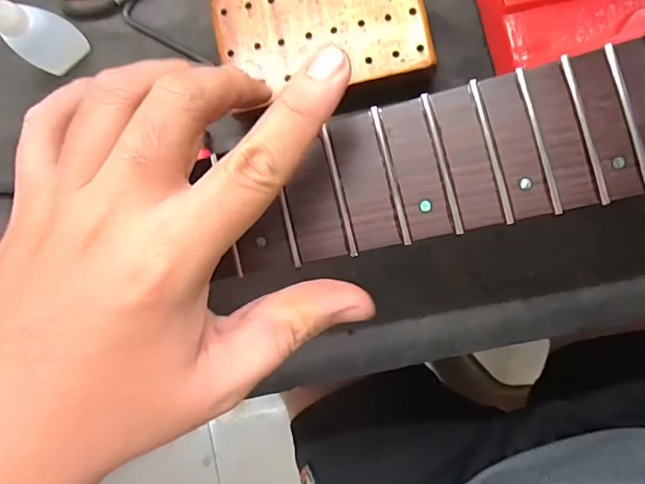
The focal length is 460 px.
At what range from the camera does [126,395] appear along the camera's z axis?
153 millimetres

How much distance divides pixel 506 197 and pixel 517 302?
4.44 inches

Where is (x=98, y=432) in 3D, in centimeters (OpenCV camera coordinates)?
(-7.3, 6.1, 15.7)

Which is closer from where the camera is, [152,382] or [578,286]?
[152,382]

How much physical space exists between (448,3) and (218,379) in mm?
248

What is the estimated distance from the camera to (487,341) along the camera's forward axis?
28.4 cm

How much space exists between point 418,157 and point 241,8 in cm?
15.2

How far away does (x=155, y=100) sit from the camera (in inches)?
5.89

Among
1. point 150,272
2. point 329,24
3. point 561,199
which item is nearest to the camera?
point 150,272

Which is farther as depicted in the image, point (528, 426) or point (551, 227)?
point (528, 426)

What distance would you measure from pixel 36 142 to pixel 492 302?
9.73 inches

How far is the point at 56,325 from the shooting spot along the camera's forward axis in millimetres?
150

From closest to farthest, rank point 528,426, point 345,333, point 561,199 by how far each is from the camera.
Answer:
point 561,199, point 345,333, point 528,426

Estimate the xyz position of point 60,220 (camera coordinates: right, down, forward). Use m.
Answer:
(-0.089, -0.008, 0.154)

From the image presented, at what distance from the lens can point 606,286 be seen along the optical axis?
27.8 cm

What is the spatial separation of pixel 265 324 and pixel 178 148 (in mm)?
72

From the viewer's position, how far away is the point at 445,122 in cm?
18.9

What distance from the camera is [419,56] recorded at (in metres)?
0.251

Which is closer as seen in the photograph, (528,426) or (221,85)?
(221,85)

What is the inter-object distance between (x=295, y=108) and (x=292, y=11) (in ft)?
0.448

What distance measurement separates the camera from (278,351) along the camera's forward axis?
0.178 metres

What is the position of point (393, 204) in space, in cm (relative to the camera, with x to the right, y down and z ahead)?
(2.9, -1.6, 19.3)

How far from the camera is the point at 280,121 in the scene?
153 millimetres
